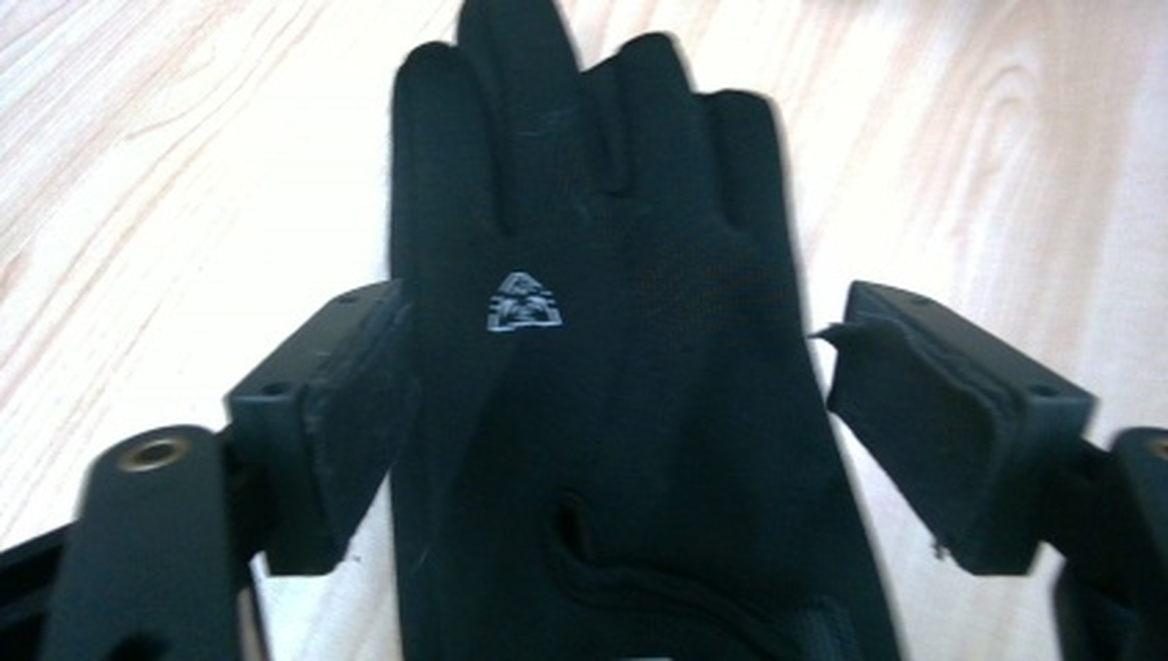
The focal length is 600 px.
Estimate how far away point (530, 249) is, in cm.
16.4
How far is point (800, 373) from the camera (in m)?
0.15
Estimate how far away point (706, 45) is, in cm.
19.9
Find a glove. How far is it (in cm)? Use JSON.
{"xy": [626, 519], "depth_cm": 13.3}
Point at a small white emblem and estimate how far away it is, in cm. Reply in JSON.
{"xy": [522, 301], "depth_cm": 16.0}
